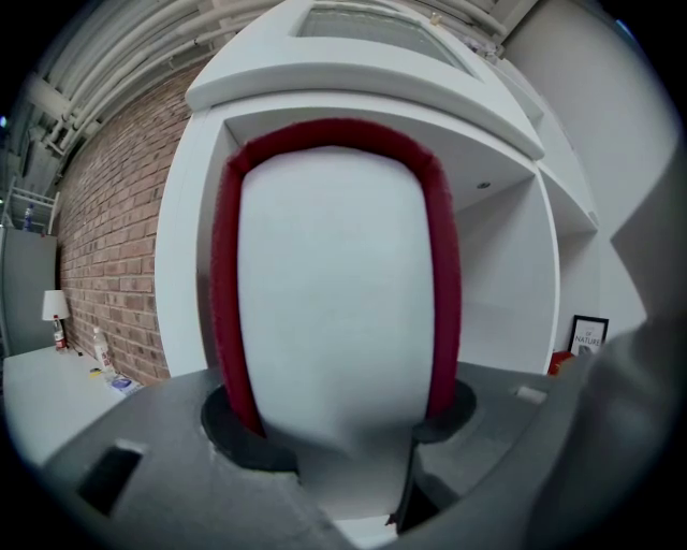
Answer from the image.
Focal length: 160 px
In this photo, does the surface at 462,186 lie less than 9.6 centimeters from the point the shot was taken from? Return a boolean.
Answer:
False
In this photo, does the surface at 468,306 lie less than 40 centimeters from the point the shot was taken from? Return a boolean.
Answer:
True
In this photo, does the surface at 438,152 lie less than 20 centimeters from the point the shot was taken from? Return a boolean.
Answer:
True
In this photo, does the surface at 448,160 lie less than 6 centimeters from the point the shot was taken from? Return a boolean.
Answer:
False
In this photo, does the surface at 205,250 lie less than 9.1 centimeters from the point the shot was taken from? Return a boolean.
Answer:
True
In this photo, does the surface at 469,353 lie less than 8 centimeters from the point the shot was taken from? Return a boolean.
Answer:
False
